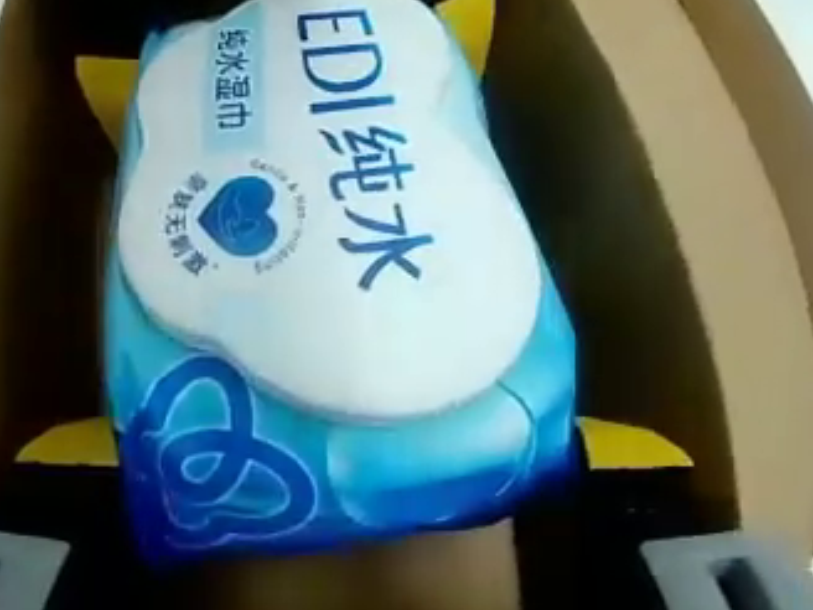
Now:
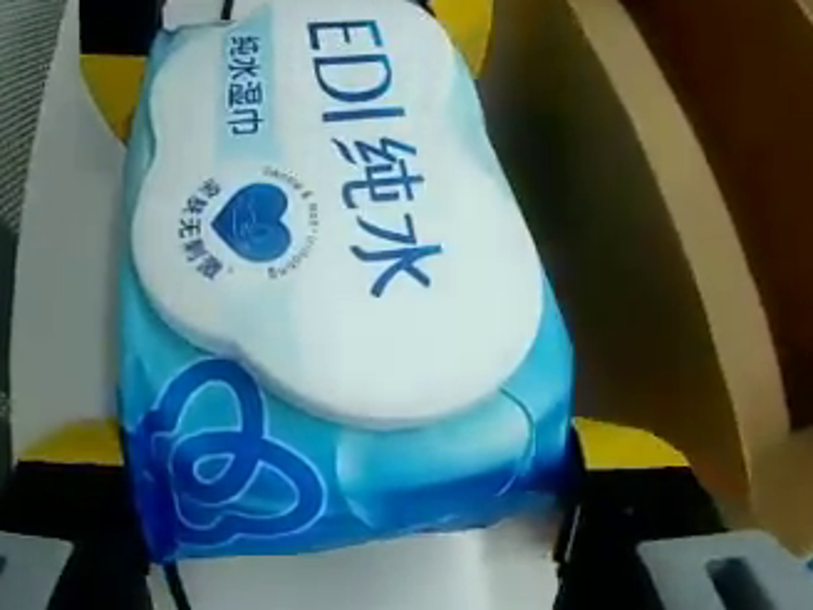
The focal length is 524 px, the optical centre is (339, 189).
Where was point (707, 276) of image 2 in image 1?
hidden
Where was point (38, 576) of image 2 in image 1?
on the gripper
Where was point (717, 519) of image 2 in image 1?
on the gripper
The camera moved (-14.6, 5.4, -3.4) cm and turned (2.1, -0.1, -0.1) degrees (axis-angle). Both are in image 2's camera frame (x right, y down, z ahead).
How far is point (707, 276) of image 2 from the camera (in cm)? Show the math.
Same point in image 1: hidden, so can't triangulate
Depth by eye ~ 18.8 cm
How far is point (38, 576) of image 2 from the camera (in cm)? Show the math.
Same point in image 1: it moves with the camera, so can't triangulate
Depth by eye ~ 4.4 cm
